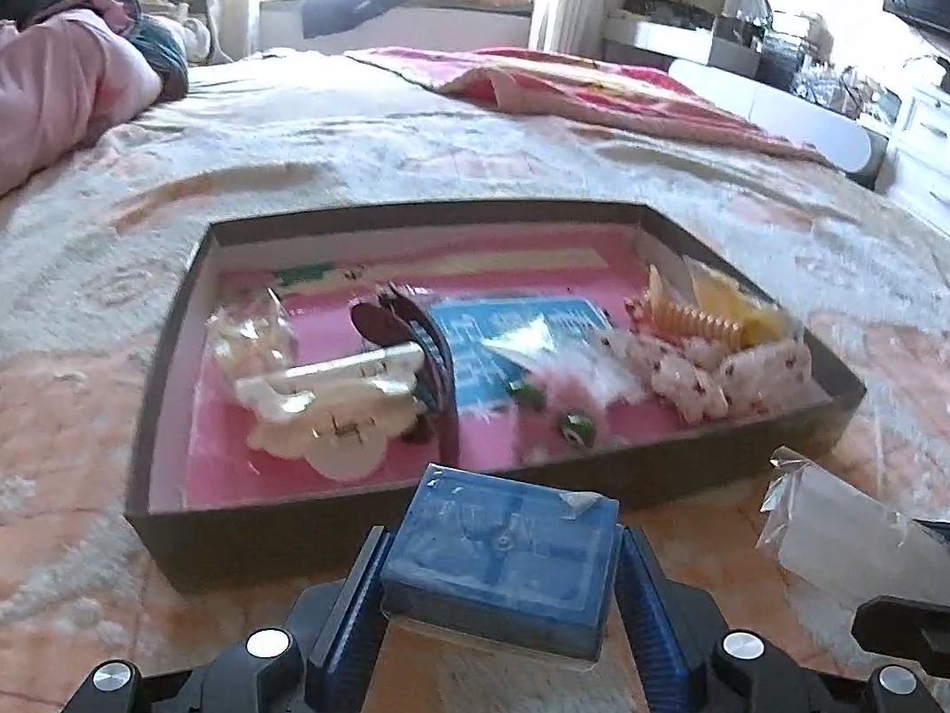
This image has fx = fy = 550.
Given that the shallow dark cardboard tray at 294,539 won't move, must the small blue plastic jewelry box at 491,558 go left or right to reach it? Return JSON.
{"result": "left"}
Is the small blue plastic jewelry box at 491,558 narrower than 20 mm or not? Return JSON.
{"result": false}
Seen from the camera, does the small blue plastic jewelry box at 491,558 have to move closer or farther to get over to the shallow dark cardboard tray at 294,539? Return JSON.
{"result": "farther"}
